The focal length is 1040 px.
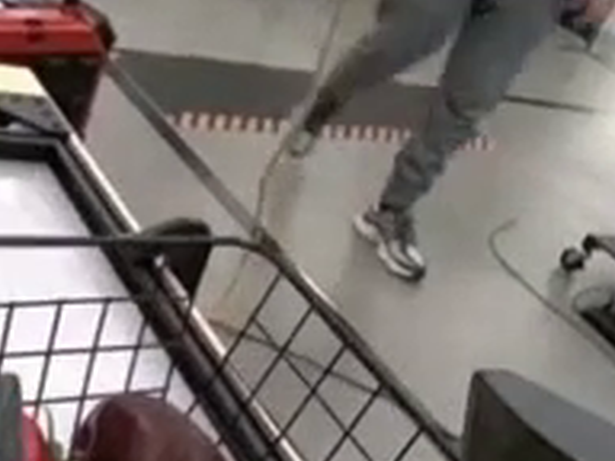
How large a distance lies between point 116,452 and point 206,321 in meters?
0.213

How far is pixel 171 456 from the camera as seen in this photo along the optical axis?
48.6 cm

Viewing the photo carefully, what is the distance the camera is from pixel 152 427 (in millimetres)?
490

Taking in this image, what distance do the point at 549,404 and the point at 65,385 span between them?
53.0cm

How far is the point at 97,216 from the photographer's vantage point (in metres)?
0.772

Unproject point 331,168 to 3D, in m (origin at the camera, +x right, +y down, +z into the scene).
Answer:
(0.063, -0.211, 3.606)

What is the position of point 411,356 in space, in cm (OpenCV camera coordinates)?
(25.0, 32.4, 271.7)

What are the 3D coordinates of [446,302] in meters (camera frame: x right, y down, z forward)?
(0.379, 0.207, 3.061)

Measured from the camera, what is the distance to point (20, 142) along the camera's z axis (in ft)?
2.675

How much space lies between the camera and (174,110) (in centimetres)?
354.8

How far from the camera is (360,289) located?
2943mm

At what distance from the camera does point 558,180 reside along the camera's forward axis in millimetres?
4384

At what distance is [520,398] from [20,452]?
47 mm

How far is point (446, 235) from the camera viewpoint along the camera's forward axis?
3.474 metres

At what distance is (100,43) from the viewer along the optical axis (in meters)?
2.617
